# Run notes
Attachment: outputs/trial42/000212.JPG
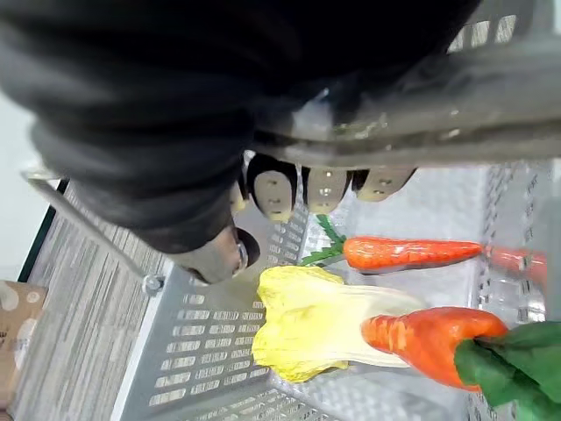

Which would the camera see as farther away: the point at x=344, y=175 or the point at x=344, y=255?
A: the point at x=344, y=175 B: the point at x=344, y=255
B

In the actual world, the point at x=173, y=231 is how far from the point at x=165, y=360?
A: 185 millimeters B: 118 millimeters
A

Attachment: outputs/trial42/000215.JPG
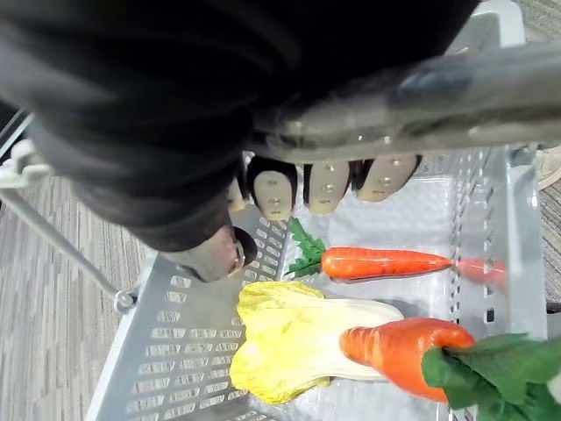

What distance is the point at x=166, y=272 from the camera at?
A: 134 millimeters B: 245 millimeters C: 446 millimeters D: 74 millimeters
B

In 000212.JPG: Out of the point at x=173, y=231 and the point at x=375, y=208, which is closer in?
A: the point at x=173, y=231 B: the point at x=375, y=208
A

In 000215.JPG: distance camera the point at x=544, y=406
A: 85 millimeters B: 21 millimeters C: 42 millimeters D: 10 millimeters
A

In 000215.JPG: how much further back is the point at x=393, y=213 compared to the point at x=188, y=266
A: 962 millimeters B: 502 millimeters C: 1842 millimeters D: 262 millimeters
D

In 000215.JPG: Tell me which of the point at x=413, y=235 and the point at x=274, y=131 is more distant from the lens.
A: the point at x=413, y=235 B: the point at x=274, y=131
A

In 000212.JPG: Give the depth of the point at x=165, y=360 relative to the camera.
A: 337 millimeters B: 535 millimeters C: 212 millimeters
C

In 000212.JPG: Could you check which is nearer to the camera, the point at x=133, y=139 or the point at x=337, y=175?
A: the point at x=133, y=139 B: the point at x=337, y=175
A

